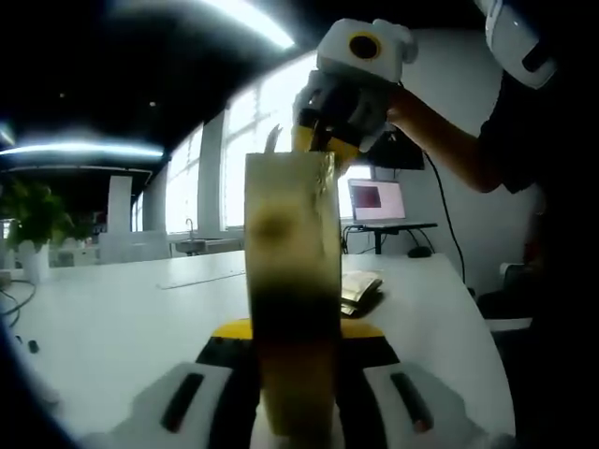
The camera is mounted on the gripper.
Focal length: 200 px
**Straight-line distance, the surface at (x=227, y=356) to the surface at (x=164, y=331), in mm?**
217

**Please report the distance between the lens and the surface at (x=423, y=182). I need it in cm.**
109.4

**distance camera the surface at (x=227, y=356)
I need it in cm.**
6.7

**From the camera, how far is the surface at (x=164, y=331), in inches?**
7.6

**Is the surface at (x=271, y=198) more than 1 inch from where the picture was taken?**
yes

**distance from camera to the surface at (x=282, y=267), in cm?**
7.2

